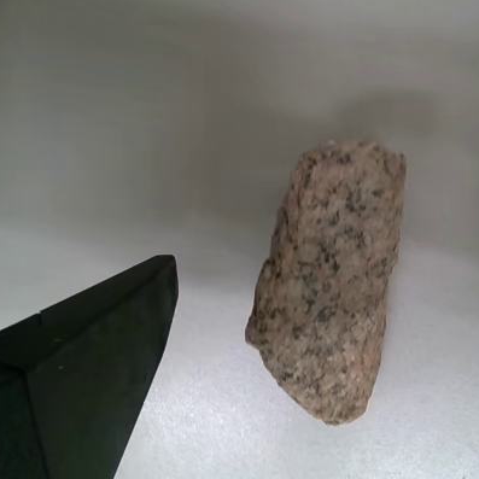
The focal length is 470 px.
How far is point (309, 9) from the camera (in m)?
0.136
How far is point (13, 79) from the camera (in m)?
0.140
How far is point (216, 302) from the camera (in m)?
0.138
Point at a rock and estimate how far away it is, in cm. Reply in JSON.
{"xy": [317, 319], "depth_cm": 10.1}
